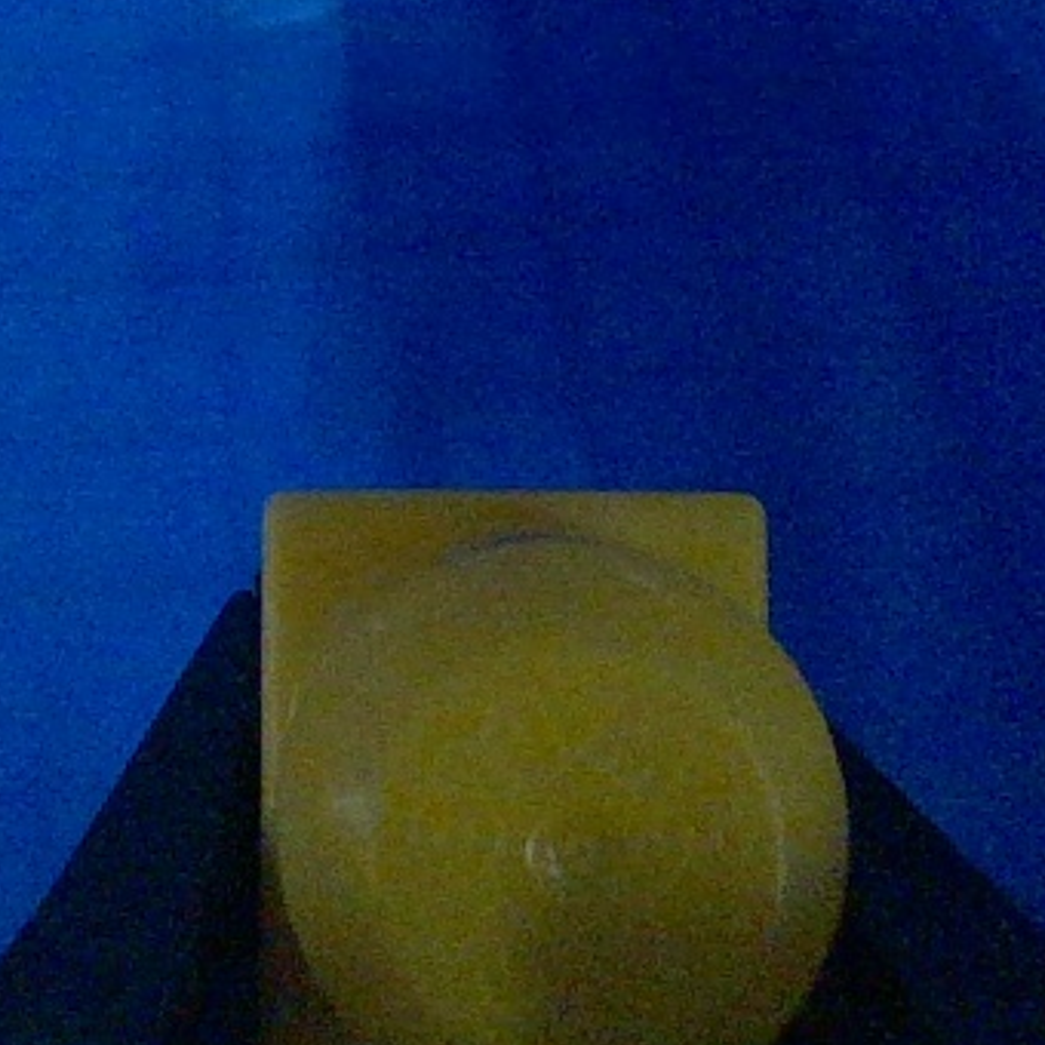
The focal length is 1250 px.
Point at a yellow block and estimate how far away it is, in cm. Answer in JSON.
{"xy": [557, 816], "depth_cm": 6.5}
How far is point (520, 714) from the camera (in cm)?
6.7
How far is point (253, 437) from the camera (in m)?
0.233
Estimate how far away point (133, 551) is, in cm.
22.6
